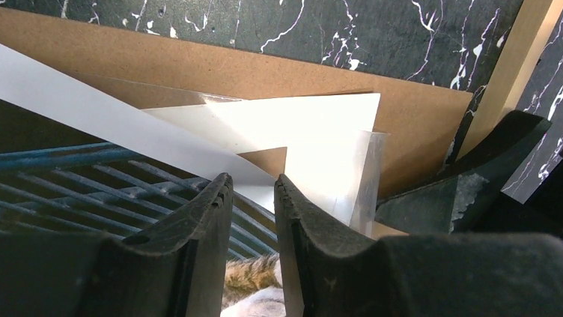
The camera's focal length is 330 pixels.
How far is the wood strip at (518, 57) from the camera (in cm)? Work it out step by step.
True span ≈ 2.1 cm
Endpoints: (503, 50), (535, 65)
Span in pixels = √((535 − 503)² + (65 − 50)²) = 35 px
Distance = focal length × true span / span in pixels = 330 × 2.1 / 35 = 19.8 cm
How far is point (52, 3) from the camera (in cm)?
9.7
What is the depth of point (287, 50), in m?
0.139
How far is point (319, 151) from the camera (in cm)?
16.8
